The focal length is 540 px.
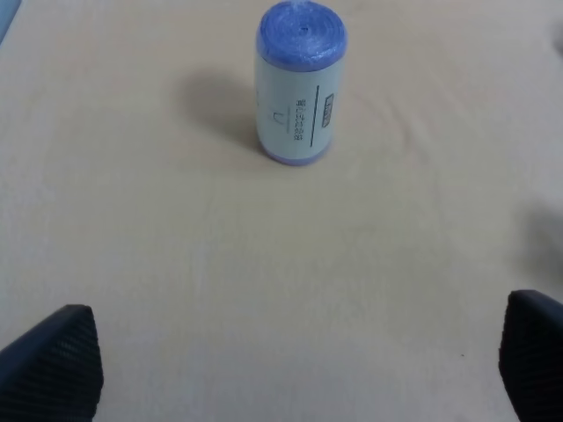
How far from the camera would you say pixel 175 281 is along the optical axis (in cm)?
38.5

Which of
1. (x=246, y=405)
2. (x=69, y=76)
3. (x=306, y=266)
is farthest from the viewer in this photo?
(x=69, y=76)

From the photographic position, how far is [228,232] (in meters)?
0.409

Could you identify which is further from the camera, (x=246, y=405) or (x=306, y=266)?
(x=306, y=266)

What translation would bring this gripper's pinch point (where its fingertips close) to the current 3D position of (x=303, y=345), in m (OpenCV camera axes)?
(0.010, 0.063, 0.246)

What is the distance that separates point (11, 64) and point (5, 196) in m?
0.145

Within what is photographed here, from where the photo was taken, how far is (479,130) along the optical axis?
479 mm

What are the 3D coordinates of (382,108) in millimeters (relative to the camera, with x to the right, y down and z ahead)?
(89, -94, 487)

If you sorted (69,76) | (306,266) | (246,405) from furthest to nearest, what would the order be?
(69,76)
(306,266)
(246,405)

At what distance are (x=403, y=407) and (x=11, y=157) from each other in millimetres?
350

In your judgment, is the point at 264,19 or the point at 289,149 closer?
the point at 264,19

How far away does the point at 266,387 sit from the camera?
0.350m

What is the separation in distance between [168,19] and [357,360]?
1.227ft

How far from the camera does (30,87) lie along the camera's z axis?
1.558 feet

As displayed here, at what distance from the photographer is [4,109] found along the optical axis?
459 millimetres

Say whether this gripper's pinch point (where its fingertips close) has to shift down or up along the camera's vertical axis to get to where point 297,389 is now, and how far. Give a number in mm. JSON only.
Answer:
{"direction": "down", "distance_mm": 88}

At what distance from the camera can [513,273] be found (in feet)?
1.326

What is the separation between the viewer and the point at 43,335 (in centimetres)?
10.0

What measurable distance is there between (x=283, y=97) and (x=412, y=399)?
0.221 m

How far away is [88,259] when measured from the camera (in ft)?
1.279

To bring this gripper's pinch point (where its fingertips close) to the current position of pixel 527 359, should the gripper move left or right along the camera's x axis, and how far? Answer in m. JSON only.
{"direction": "right", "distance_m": 0.045}

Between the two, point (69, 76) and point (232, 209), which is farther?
point (69, 76)

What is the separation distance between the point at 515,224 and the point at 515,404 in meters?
0.341

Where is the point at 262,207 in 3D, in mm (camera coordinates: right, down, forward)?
(-17, -4, 423)

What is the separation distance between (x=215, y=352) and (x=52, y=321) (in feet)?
0.864

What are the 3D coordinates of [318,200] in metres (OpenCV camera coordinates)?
(0.027, -0.010, 0.430)

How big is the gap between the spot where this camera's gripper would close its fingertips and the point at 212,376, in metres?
0.249
